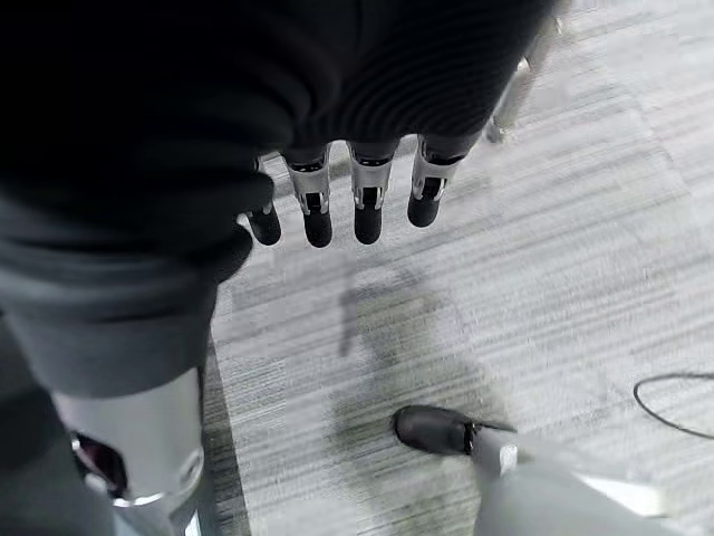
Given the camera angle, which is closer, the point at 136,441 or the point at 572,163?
the point at 136,441

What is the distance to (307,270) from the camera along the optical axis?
0.650m

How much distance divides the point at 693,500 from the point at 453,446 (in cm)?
42.2

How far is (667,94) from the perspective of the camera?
64.3 cm

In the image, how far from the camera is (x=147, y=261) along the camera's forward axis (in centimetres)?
5.2

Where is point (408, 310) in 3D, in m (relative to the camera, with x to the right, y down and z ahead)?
(0.128, 0.045, 0.621)

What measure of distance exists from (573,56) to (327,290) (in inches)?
25.98

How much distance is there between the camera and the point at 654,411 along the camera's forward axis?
556mm

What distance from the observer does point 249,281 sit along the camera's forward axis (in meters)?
0.657

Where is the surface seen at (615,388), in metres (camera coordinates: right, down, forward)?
(0.459, 0.169, 0.573)

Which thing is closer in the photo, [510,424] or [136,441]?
[136,441]

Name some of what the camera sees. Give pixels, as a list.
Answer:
- floor (536,256)

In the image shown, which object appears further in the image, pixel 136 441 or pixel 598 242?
pixel 598 242

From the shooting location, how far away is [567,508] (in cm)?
23.1

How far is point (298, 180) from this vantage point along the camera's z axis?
150 millimetres

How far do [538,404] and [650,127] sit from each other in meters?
0.552

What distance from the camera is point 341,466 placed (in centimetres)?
59.4
